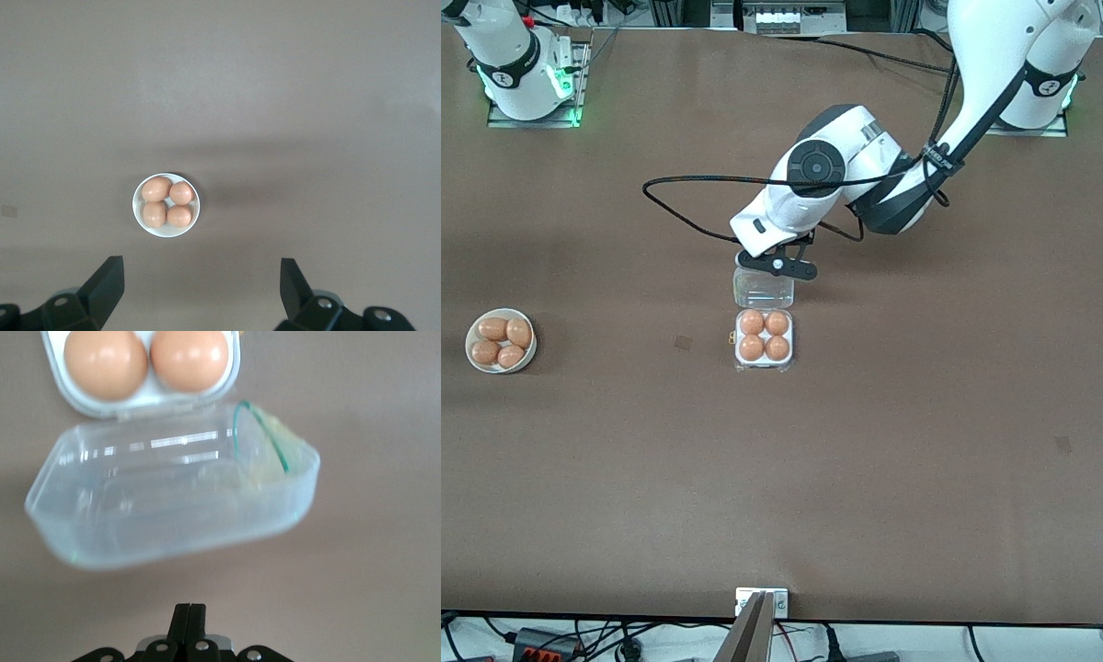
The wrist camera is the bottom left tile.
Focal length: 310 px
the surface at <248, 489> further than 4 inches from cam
Yes.

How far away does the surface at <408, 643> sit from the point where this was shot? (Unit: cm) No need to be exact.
Roughly 35 centimeters.

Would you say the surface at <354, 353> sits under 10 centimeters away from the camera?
No.

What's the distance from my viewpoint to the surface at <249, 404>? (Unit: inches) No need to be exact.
Roughly 9 inches.

